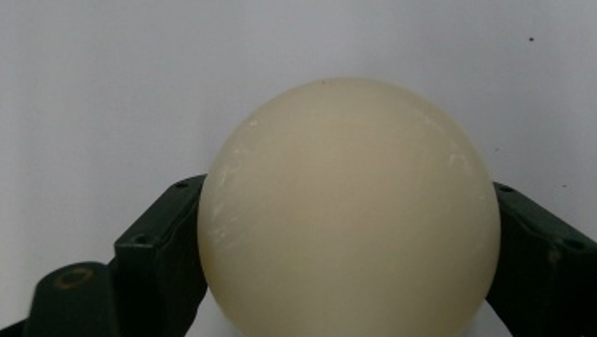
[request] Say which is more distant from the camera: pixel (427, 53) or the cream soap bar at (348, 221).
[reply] That would be pixel (427, 53).
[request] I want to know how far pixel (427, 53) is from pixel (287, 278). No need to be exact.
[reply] They're about 0.09 m apart.
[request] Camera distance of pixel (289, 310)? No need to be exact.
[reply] Estimated at 0.06 m.
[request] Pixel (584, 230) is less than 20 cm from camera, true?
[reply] Yes
